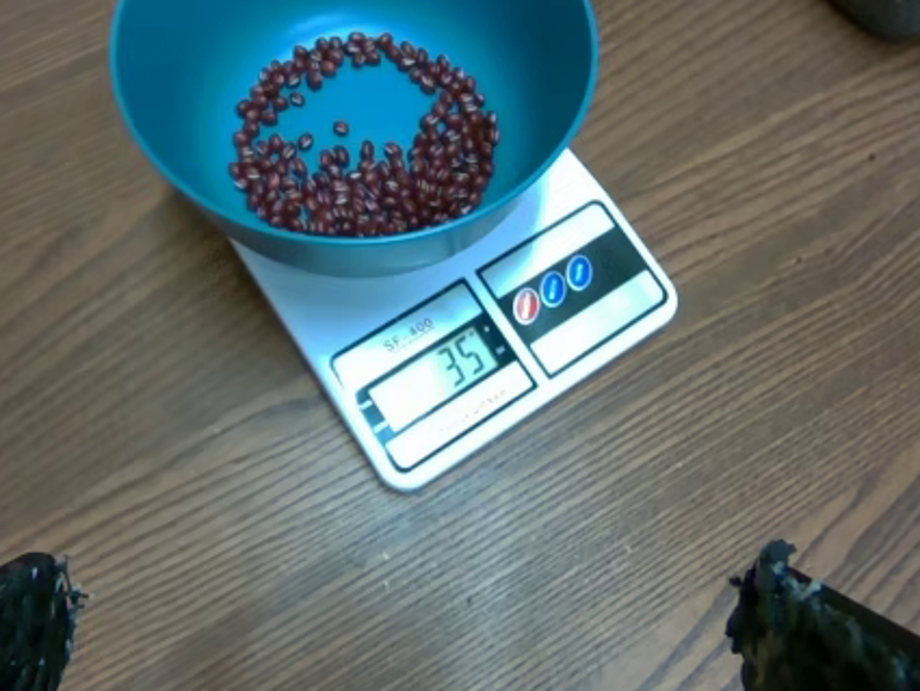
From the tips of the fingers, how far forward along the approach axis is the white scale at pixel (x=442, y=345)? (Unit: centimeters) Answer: 19.2
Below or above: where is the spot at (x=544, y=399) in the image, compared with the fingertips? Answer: Above.
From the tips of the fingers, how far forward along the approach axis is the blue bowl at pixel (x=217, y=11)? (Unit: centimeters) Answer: 24.2
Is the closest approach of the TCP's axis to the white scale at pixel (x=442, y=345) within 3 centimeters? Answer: No.
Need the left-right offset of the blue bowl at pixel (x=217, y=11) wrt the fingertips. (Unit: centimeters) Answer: left 7.9
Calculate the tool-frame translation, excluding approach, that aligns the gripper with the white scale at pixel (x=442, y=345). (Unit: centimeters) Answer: right 1.2, then down 5.6
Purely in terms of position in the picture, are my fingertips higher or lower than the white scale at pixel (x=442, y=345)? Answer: Lower.
